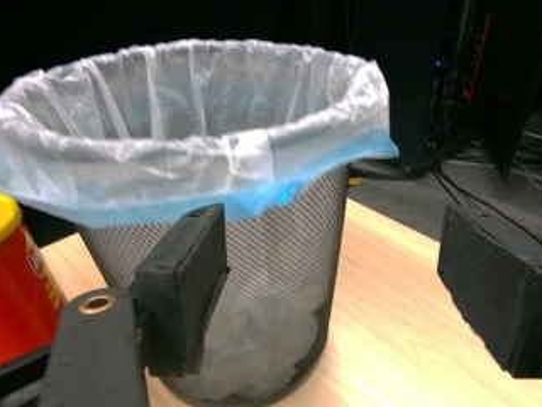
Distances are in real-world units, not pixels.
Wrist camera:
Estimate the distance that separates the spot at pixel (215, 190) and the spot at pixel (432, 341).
324 millimetres.
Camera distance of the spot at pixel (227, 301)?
254 millimetres.
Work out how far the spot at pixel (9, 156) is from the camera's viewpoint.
195 millimetres.
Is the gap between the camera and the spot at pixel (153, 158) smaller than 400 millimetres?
Yes.
